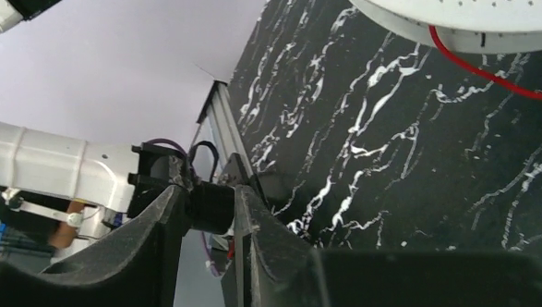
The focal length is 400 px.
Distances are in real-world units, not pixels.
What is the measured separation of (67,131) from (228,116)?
32.4 cm

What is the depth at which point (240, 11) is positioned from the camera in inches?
26.80

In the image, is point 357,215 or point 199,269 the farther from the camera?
point 199,269

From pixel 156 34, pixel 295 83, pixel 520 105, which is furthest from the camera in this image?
pixel 156 34

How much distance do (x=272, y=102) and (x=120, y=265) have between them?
0.46 metres

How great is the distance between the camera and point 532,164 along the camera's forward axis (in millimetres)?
222

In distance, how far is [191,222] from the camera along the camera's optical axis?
1.529ft

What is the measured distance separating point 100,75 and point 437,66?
22.67 inches

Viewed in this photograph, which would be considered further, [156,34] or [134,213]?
[156,34]

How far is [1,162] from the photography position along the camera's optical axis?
0.38 metres

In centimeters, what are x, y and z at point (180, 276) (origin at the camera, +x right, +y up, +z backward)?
(-15.4, -20.7, -66.7)

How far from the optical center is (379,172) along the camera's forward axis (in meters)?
0.32

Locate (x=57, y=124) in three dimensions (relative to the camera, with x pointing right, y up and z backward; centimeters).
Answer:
(-40.2, 5.5, -71.3)

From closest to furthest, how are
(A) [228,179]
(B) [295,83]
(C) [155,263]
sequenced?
(C) [155,263] < (B) [295,83] < (A) [228,179]

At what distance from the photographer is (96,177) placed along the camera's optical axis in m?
0.41

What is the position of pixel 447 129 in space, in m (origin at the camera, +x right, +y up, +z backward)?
(0.114, 0.015, -0.273)

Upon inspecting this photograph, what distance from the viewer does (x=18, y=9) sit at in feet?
0.89

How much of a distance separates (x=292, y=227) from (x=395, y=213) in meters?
0.13

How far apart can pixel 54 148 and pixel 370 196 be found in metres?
0.32

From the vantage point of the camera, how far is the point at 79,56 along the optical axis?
0.65 metres

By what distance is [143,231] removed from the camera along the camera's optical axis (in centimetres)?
9.3

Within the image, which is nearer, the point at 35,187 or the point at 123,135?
the point at 35,187
